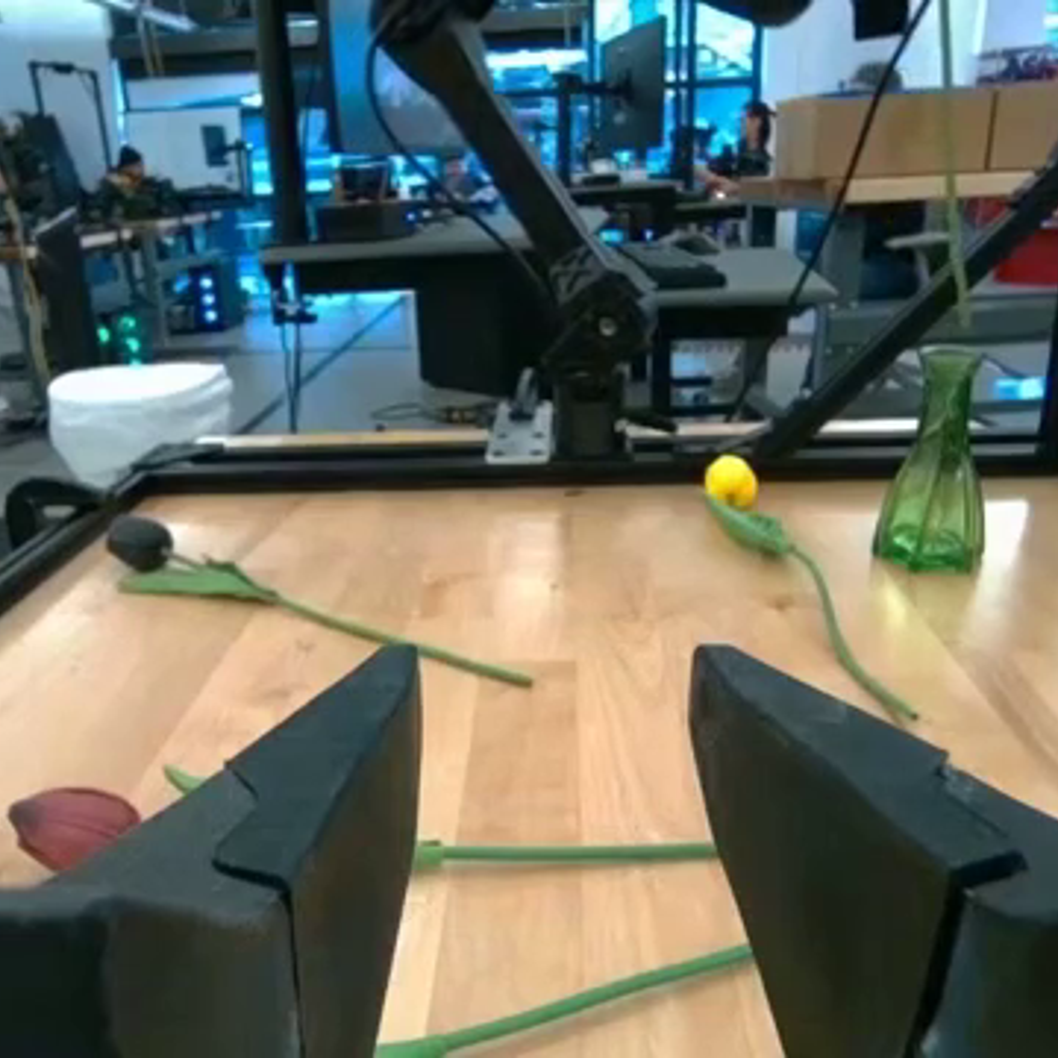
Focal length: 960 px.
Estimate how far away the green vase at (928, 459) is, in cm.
58.0
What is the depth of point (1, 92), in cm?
508.1
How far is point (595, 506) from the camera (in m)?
0.714
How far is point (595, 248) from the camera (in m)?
0.711
